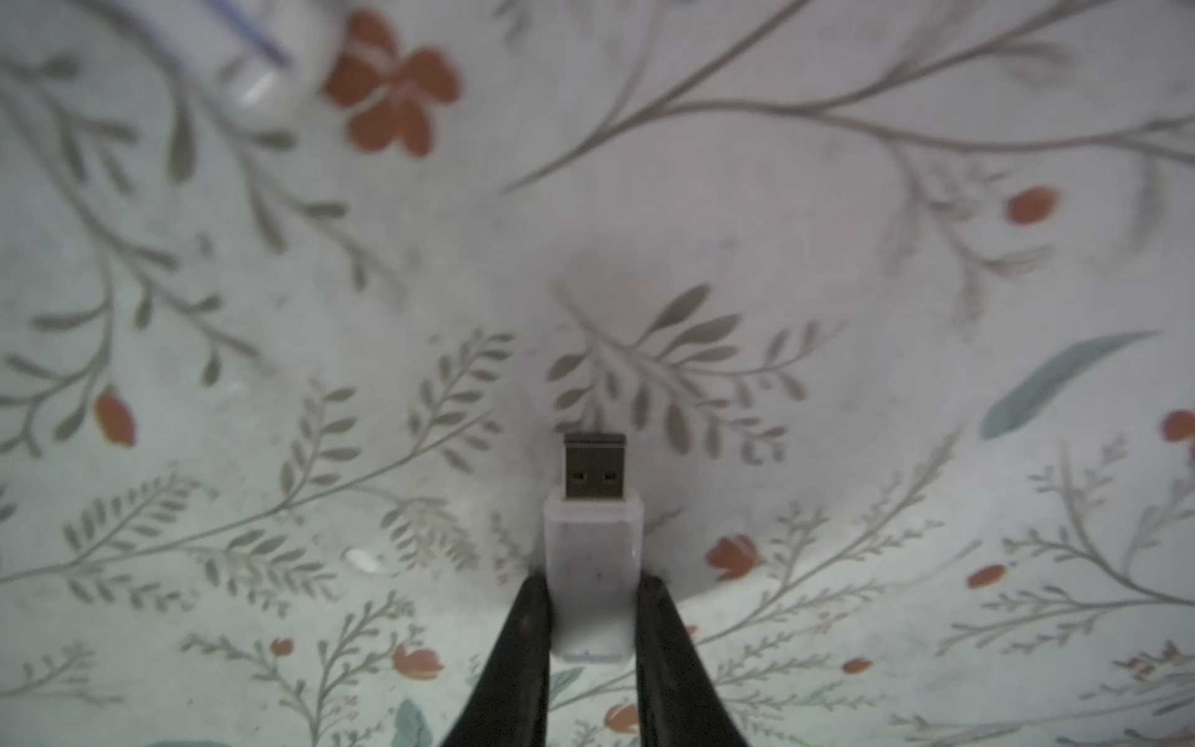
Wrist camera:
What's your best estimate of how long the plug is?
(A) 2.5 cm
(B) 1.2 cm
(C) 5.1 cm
(C)
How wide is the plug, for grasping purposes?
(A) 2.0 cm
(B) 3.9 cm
(A)
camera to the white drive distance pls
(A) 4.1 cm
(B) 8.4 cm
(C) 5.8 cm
(B)
